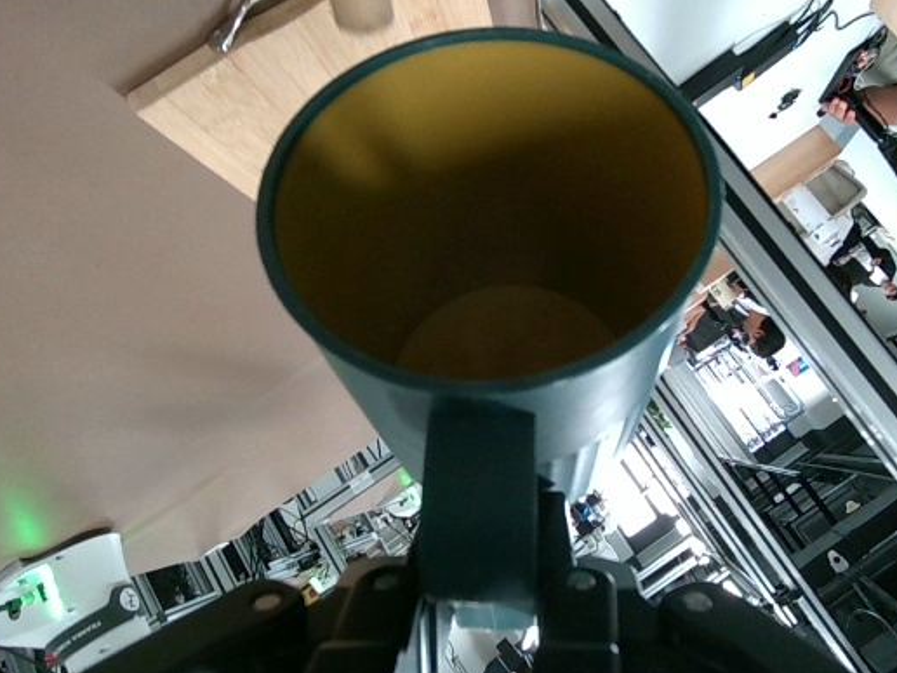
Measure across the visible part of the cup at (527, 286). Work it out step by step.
Physical span: about 7.2 cm
Edges: (344, 382), (720, 187)
Span in the image = sqrt((720 - 344)^2 + (382 - 187)^2) = 424 px
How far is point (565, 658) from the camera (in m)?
0.090
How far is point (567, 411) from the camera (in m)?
0.107
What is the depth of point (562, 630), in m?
0.099
